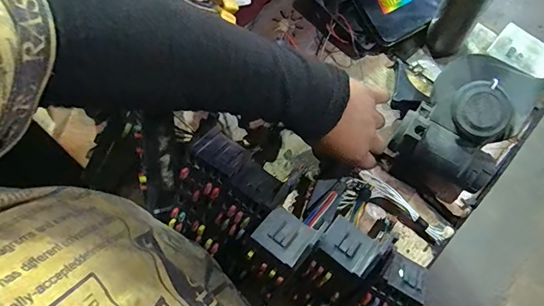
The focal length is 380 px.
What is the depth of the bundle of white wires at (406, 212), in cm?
45.0
